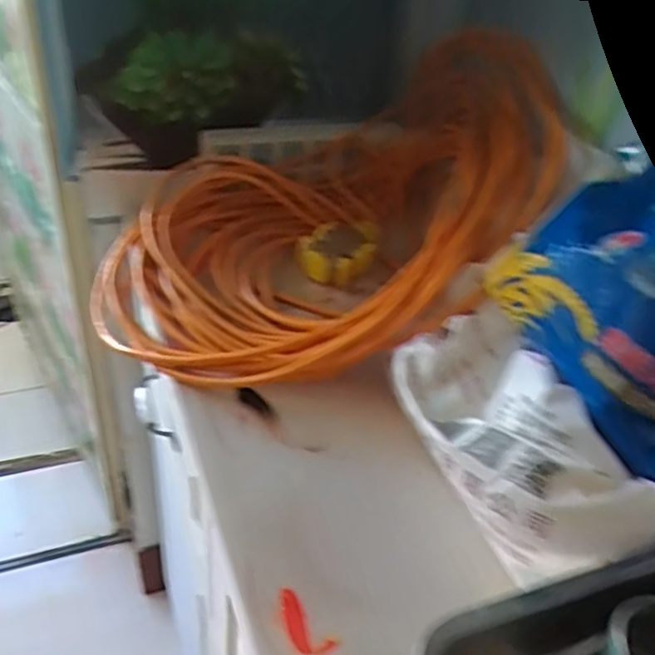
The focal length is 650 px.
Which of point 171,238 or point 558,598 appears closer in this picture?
point 558,598

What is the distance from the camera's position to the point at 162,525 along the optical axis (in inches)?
50.00

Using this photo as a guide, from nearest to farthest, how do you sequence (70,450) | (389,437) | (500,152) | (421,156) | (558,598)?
(558,598) < (389,437) < (500,152) < (421,156) < (70,450)

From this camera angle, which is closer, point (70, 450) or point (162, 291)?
point (162, 291)

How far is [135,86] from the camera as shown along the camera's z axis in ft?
2.296

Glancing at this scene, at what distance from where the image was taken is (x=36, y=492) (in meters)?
1.568

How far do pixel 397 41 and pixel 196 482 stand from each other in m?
0.543

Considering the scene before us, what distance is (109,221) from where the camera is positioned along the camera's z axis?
0.824 m

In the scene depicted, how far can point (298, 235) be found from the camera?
2.419 ft

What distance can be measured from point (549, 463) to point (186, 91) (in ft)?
1.818

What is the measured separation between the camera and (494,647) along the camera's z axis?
0.370 meters

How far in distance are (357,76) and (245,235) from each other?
0.238m

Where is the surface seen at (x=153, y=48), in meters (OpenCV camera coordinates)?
(-0.187, -0.299, 0.698)

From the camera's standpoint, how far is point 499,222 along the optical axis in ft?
2.034

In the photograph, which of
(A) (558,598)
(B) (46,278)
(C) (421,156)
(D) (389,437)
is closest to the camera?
(A) (558,598)

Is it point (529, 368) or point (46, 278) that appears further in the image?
point (46, 278)

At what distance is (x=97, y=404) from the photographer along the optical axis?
1.394 meters

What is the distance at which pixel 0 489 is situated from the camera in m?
1.569

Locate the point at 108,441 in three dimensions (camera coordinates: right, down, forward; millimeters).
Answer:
(-474, 247, 1408)

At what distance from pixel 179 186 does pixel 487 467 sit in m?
0.492

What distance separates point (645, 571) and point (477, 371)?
0.187m

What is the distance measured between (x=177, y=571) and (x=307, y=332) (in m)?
0.917

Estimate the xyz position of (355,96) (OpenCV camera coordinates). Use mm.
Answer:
(34, -282, 791)
